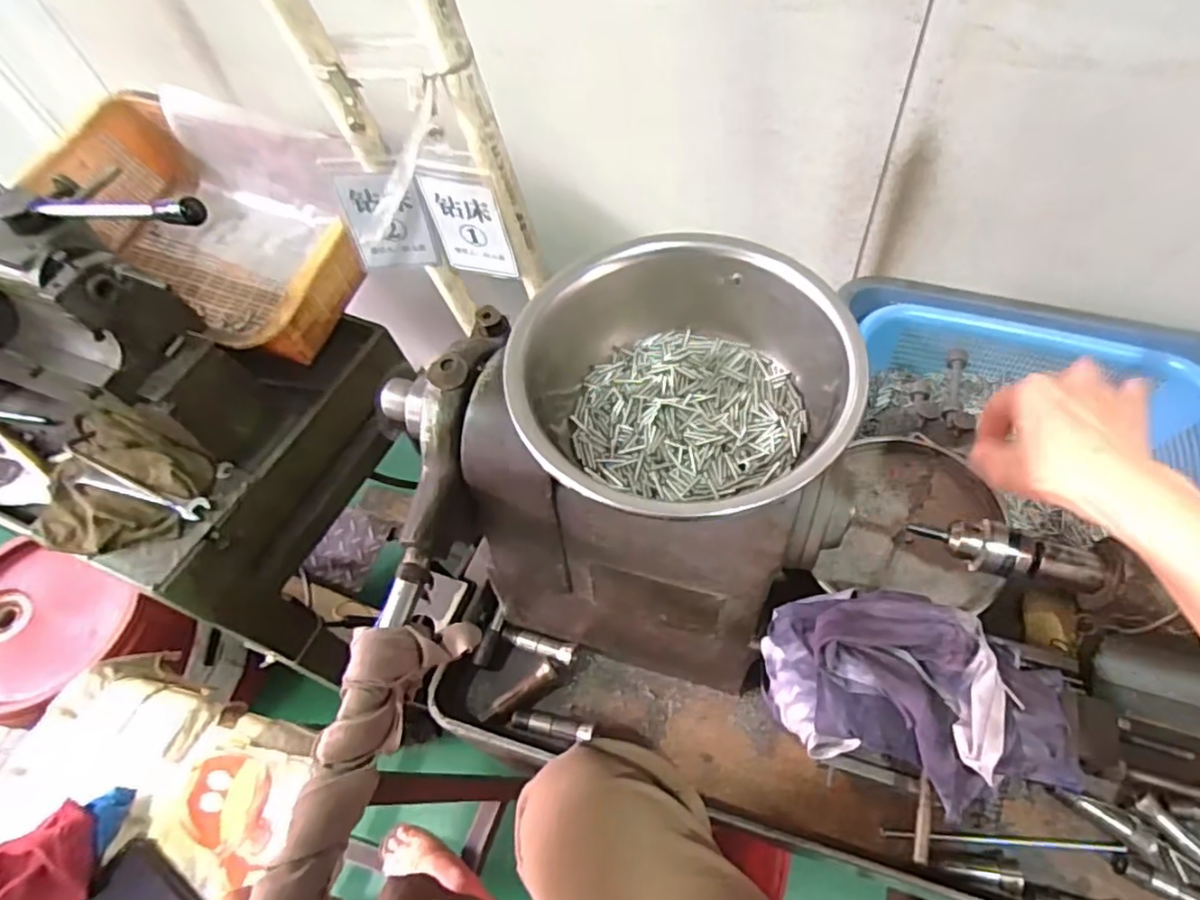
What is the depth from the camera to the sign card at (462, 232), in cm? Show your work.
Edges: (418, 175), (517, 278)
Actual size parallel to the image plane ~ 11.4 cm
Apparent size = sqrt((517 - 418)**2 + (278 - 175)**2) = 143 px
Focal length ~ 650 px
Depth = focal length * actual size / apparent size = 650 * 11.4 / 143 = 51.8 cm
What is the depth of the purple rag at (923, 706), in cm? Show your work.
Edges: (761, 638), (1085, 784)
Actual size parallel to the image plane ~ 20.0 cm
Apparent size = sqrt((1085 - 761)**2 + (784 - 638)**2) = 355 px
Depth = focal length * actual size / apparent size = 650 * 20.0 / 355 = 36.6 cm
